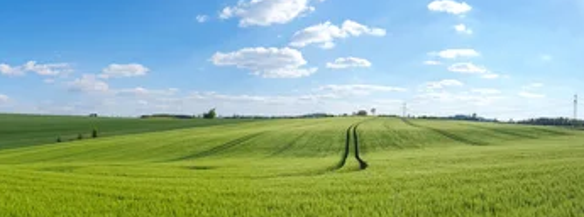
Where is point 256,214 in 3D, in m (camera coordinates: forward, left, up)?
(8.04, 0.58, -1.83)

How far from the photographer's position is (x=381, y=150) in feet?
180

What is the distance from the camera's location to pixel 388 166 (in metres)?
25.2

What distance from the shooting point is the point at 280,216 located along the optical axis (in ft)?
25.2

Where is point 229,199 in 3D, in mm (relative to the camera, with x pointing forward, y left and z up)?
(10719, 1394, -2082)

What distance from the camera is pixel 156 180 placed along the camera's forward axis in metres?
18.9

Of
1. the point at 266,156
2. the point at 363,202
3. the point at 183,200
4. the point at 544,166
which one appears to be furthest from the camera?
the point at 266,156

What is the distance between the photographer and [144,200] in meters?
11.1

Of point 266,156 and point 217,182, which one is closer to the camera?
point 217,182

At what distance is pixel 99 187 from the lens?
1523 centimetres

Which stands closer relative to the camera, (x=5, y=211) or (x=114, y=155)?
(x=5, y=211)

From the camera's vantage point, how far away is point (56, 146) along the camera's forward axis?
75.8 metres

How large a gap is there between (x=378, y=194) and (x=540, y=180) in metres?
5.23

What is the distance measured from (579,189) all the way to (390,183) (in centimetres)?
502

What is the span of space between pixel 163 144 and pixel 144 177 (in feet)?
149

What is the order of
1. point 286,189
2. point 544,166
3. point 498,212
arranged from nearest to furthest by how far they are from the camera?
point 498,212 → point 286,189 → point 544,166

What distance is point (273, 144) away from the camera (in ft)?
200

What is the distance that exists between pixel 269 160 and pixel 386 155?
38.8 ft

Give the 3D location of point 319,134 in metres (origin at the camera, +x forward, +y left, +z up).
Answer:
(72.11, -4.50, -4.18)

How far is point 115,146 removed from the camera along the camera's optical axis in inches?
2703

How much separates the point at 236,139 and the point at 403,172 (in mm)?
51702

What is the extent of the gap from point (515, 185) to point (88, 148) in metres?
67.1
